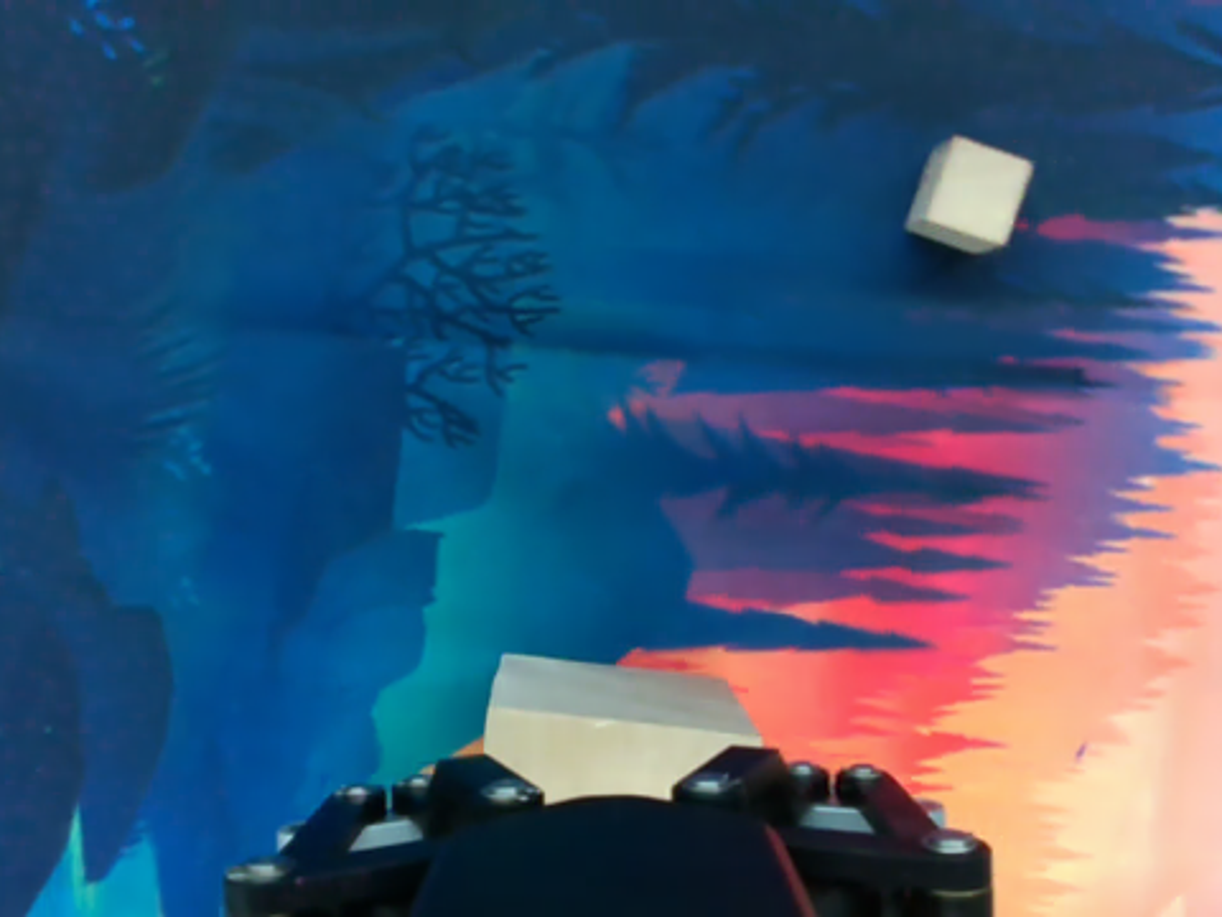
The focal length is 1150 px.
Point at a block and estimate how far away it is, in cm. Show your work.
Pixel: (976, 177)
Edges: (952, 244), (987, 146)
Size in pixels = sqrt((987 - 952)**2 + (244 - 146)**2) = 104 px
Actual size ~ 2.4 cm
Depth = focal length * actual size / size in pixels = 1150 * 2.4 / 104 = 26.5 cm
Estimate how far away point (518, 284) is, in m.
0.294
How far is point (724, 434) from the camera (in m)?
0.299
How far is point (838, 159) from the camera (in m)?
0.292
